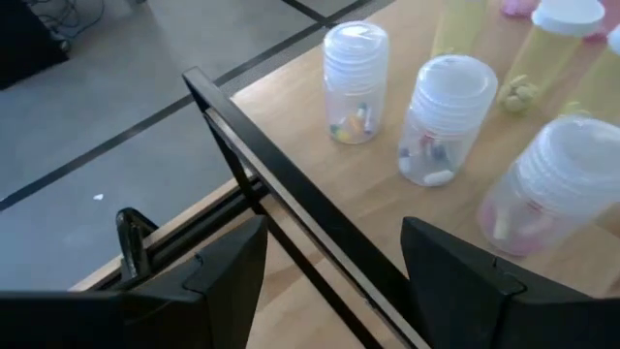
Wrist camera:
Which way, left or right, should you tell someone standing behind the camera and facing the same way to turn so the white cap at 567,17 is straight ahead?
right
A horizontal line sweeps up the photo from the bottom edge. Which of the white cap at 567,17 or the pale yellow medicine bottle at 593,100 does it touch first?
the pale yellow medicine bottle
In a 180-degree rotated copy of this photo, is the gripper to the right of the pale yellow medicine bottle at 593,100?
yes
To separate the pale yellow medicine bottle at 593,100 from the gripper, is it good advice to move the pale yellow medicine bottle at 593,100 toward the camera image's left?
no
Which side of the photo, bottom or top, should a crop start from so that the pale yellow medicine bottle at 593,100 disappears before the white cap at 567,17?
bottom
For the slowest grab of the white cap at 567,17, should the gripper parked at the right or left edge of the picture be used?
left
